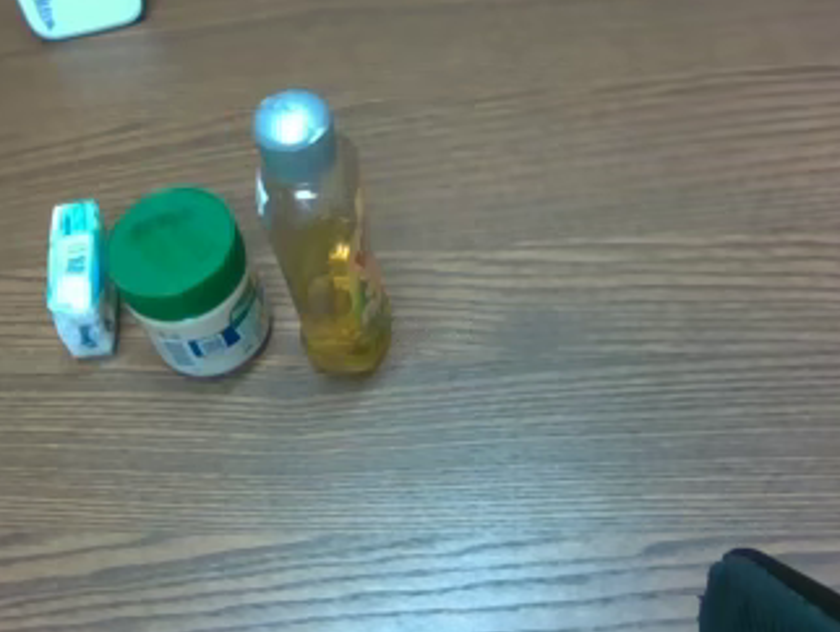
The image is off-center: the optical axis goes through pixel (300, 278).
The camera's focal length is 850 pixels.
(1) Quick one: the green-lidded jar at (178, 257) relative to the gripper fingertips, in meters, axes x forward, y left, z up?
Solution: (0.307, 0.057, 0.045)
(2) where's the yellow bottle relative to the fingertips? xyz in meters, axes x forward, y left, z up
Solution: (0.249, -0.005, 0.066)
